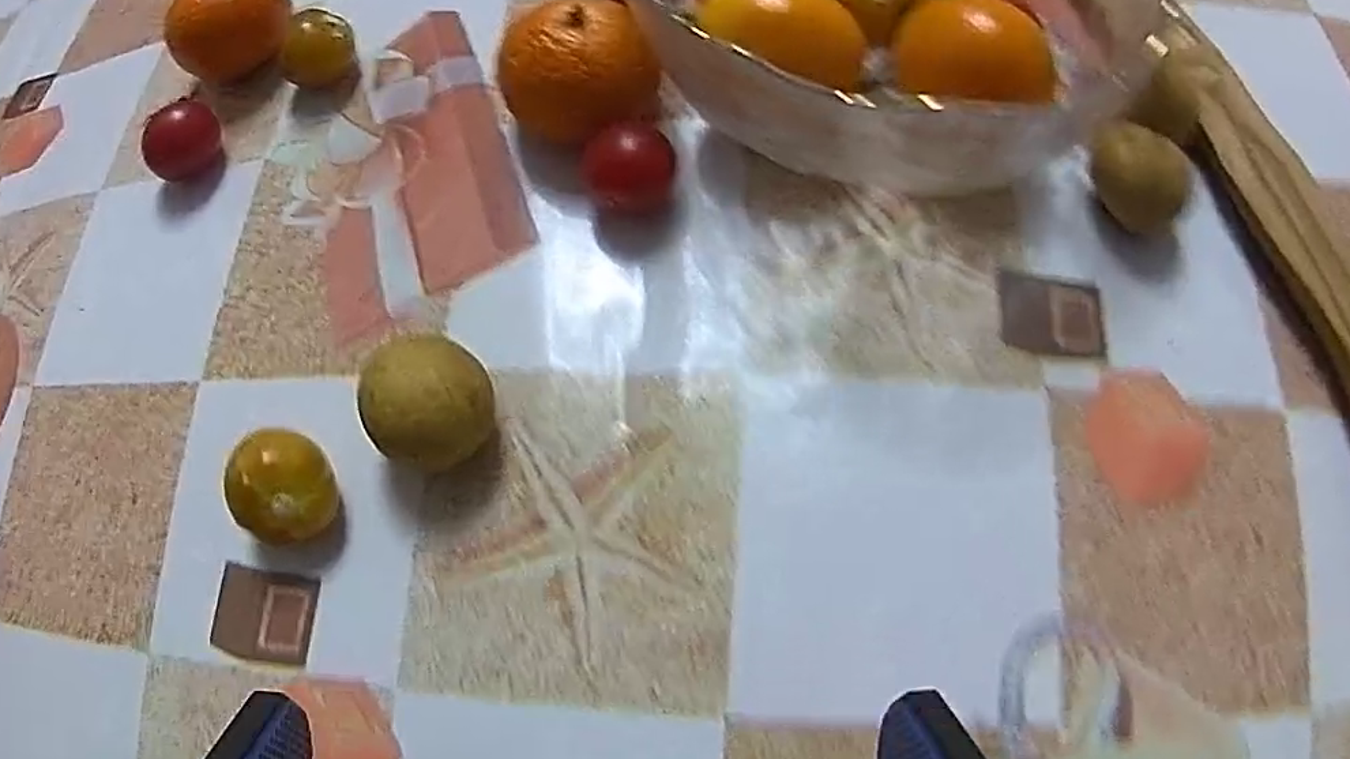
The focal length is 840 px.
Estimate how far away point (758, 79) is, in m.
0.13
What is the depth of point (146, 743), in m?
0.16
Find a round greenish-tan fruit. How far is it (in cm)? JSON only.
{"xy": [424, 404], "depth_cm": 14.9}
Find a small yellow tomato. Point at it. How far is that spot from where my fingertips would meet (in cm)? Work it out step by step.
Where the fingertips would meet: pixel (598, 713), depth ≈ 12.9 cm
Small yellow tomato: pixel (282, 485), depth ≈ 15.5 cm
Forward = object depth − fingertip depth = 15.5 − 12.9 = 2.6 cm
Right of the fingertips ≈ -6.1 cm
Down from the fingertips ≈ -3.6 cm
Distance = √(forward² + right² + down²) = √(2.6² + (-6.1)² + (-3.6)²) = 7.5 cm
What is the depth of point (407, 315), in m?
0.18
